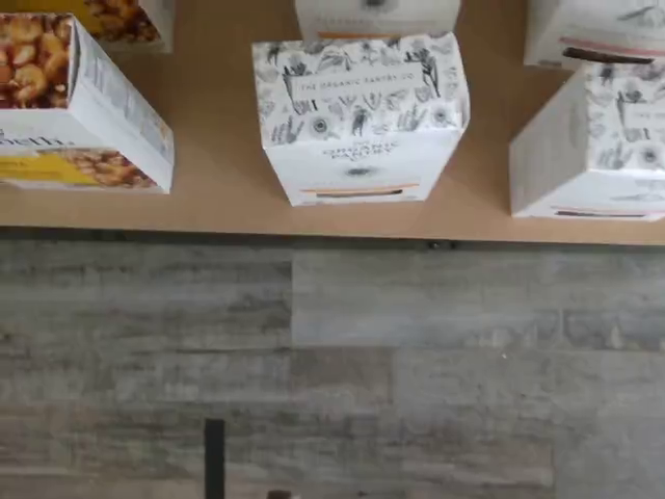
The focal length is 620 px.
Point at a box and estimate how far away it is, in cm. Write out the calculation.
Pixel: (364, 116)
Edge pixels: (261, 125), (469, 115)
Apparent span = sqrt((469 - 261)^2 + (125 - 115)^2) = 208 px
Physical span ≈ 12.2 cm
Distance from the camera = focal length * physical span / apparent span = 620 * 12.2 / 208 = 36.4 cm
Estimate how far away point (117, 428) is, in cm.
60.0
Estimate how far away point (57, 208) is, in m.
0.55
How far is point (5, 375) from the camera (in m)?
0.61
